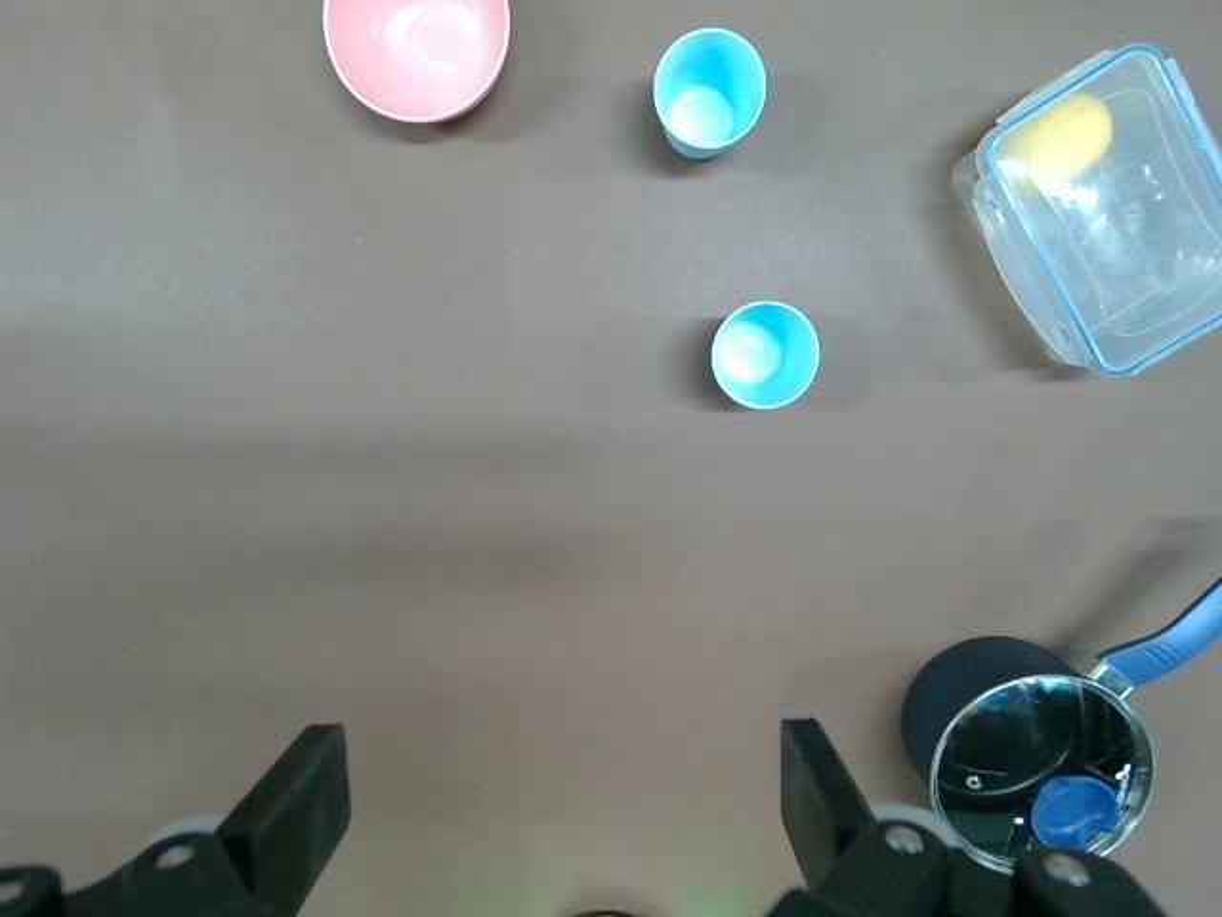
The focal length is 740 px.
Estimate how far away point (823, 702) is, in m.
0.656
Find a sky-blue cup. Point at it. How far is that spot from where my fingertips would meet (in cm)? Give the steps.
Where the fingertips would meet: at (567, 730), depth: about 16.4 cm
Sky-blue cup: at (711, 81), depth: about 53.5 cm
Forward = object depth - fingertip depth = 53.5 - 16.4 = 37.1 cm
Right of the fingertips: about 8.0 cm
Down from the fingertips: about -33.6 cm
Distance = sqrt(forward^2 + right^2 + down^2) = sqrt(37.1^2 + 8.0^2 + (-33.6)^2) = 50.7 cm
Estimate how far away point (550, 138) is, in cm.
58.2
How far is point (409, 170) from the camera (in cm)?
59.1
